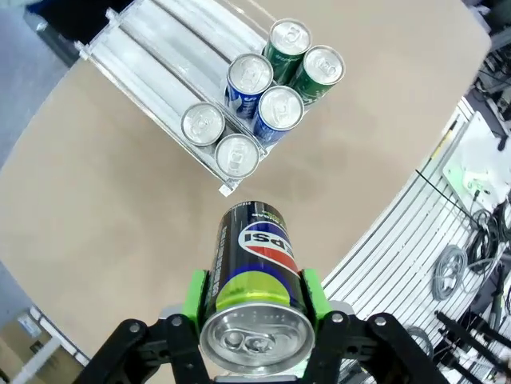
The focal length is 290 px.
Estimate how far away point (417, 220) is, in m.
0.632
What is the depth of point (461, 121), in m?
0.641
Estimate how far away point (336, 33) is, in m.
0.454
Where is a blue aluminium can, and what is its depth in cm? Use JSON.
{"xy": [251, 72], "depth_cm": 30.7}
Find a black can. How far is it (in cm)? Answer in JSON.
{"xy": [258, 332], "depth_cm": 10.7}
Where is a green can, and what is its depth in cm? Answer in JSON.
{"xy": [320, 71], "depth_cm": 31.3}
